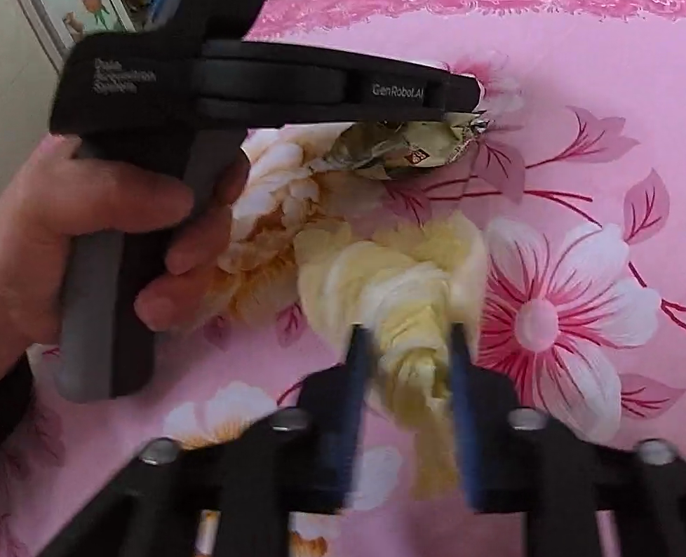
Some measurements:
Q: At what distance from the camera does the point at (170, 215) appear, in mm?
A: 124 mm.
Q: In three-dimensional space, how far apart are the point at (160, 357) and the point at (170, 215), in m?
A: 0.088 m.
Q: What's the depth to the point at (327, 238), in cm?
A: 19.1 cm.
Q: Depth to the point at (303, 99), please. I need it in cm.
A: 10.3 cm.
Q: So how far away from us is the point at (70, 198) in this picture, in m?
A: 0.104 m.
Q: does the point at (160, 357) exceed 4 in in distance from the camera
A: Yes.
